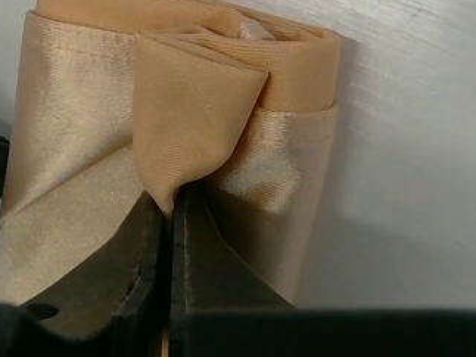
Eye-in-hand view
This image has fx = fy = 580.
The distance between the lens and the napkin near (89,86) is 0.15 metres.
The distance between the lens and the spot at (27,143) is 0.16 metres.
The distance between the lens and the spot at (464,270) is 0.13 metres.
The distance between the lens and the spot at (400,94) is 0.13 metres.
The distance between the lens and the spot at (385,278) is 0.14 metres.
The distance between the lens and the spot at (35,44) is 0.15 metres.
